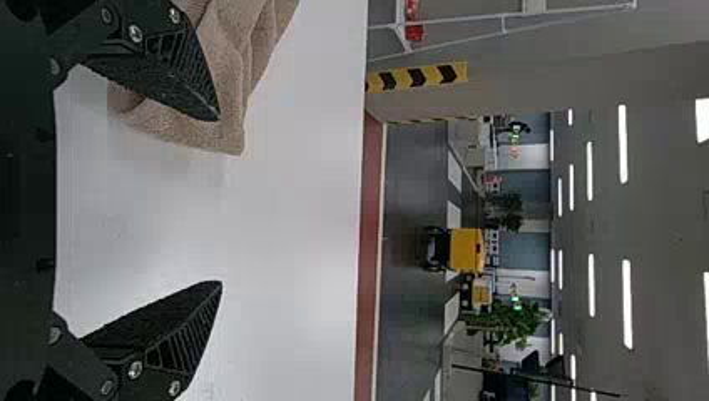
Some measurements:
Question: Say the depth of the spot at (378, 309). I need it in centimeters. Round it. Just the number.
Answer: 316

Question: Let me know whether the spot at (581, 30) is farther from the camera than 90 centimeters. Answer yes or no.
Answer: yes

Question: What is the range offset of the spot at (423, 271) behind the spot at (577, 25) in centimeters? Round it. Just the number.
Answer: 293

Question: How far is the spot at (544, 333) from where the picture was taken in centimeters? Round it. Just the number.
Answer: 1147

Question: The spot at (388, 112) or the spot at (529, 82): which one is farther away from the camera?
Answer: spot at (388, 112)

